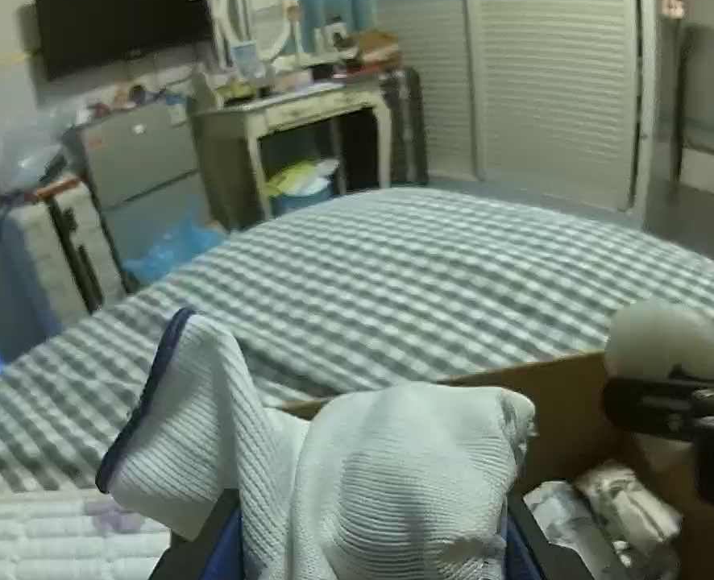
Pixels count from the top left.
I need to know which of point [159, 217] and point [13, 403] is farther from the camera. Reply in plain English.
That would be point [159, 217].

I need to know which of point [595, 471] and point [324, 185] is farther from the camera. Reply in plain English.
That would be point [324, 185].

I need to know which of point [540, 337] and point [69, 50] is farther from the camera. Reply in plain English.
That would be point [69, 50].

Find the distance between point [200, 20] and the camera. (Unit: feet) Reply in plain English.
Maybe 6.0 feet.

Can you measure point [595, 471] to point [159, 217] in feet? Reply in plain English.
5.5 feet

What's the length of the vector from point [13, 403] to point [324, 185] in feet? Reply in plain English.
Best guess: 6.2 feet.

